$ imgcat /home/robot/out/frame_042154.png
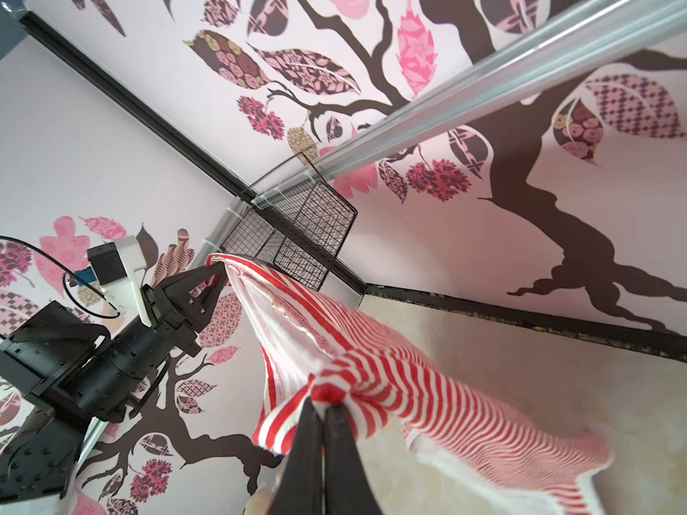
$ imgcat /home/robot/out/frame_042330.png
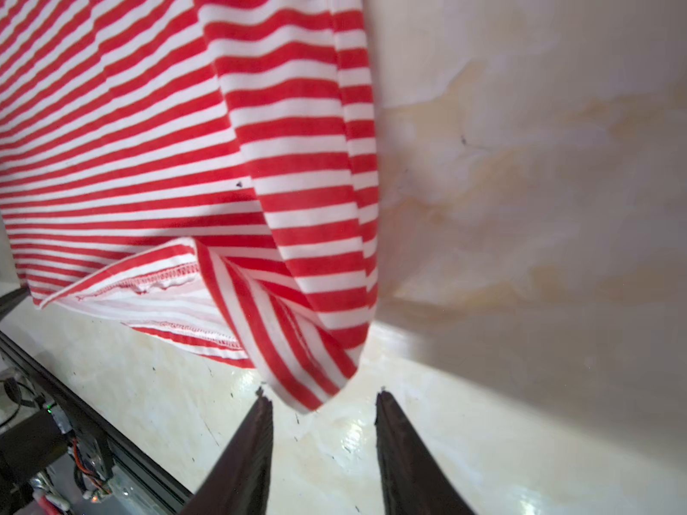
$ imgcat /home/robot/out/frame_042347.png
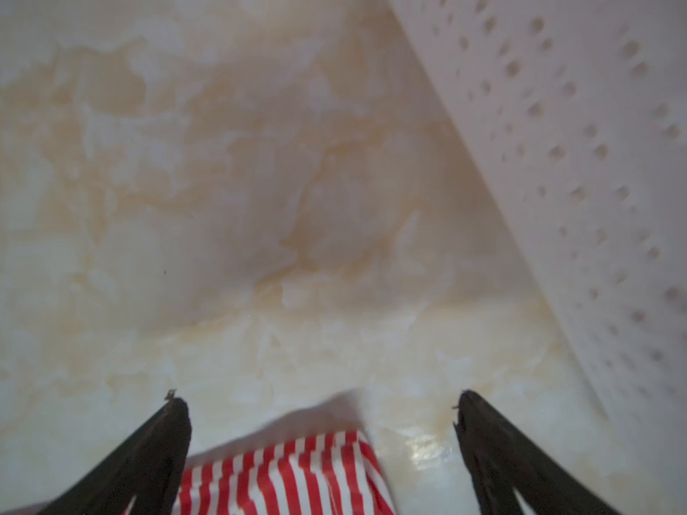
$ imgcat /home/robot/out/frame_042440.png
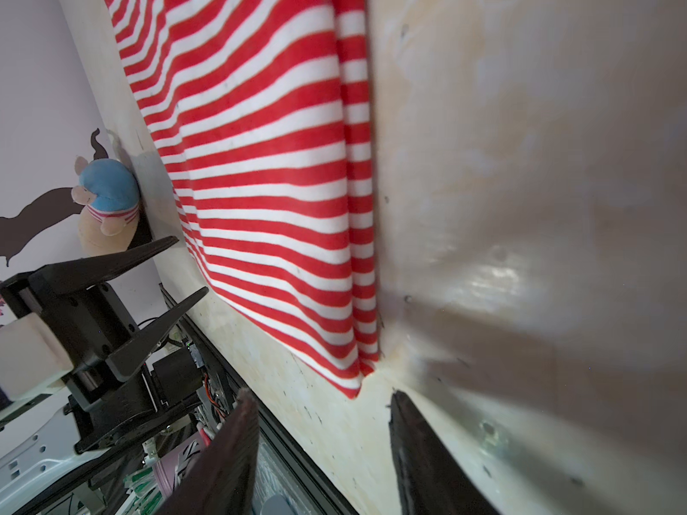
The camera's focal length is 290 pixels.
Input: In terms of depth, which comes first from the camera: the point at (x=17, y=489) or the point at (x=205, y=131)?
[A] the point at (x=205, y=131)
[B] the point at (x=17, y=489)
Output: A
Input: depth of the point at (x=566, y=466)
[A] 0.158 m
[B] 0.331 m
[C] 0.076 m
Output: C
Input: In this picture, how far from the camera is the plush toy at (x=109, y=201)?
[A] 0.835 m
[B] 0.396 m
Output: B
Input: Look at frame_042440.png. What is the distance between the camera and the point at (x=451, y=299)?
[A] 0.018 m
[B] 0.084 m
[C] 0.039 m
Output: B
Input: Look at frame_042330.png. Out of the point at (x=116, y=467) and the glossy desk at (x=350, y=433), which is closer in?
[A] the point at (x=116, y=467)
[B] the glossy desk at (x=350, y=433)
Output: B
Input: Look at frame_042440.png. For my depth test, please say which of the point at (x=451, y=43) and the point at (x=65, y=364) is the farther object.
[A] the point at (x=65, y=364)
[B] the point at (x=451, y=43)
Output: A
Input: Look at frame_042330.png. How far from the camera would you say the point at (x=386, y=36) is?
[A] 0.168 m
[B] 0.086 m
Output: B
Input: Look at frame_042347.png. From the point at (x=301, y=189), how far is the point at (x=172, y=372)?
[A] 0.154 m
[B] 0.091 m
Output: B
